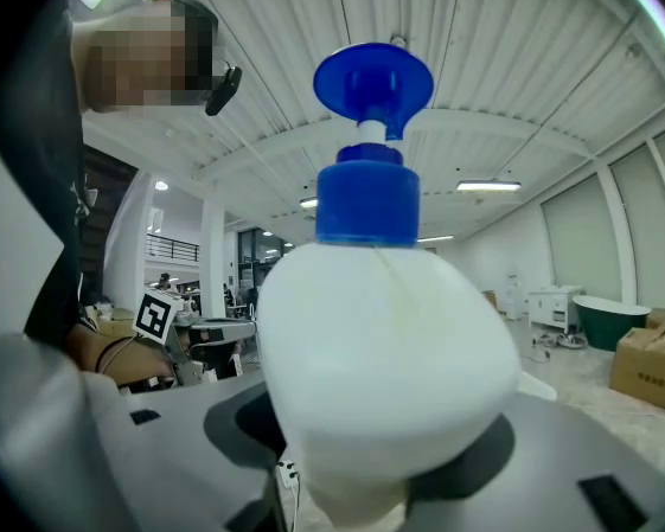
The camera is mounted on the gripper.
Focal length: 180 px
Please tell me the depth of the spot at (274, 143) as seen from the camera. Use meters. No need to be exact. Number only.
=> 1.7
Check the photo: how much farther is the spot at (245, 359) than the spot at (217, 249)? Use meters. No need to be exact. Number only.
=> 0.4
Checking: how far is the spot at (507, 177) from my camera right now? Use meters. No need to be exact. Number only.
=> 2.1
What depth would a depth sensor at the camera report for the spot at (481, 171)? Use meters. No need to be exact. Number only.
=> 2.1
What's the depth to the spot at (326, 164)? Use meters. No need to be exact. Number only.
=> 2.3
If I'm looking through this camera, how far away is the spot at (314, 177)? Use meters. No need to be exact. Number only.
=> 2.5
